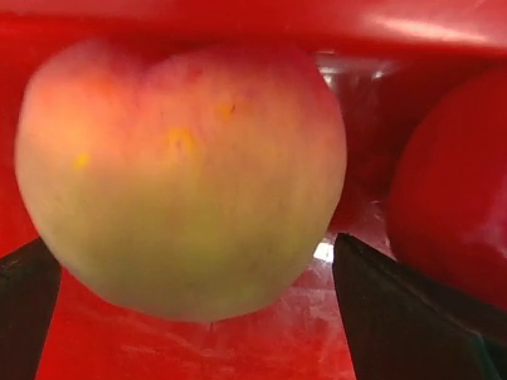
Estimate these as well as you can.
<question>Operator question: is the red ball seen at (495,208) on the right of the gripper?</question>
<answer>Yes</answer>
